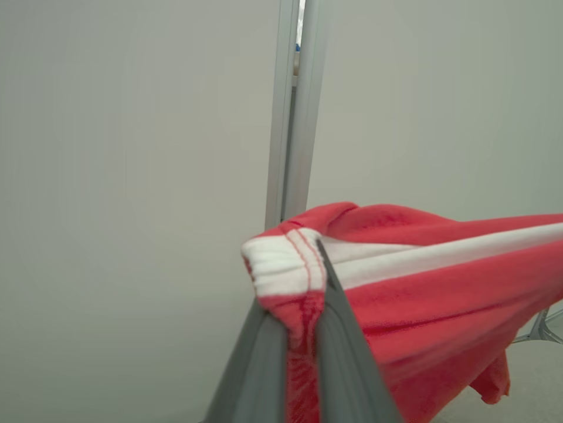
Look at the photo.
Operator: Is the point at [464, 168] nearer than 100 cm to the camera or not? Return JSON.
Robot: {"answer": true}
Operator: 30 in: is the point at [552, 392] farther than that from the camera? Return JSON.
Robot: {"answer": false}
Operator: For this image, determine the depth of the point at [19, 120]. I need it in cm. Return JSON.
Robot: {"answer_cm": 35.1}
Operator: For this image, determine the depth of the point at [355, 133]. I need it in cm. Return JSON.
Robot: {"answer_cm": 51.1}
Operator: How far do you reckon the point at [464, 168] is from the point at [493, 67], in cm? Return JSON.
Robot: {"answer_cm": 21.8}
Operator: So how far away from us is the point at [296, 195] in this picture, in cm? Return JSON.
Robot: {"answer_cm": 50.8}
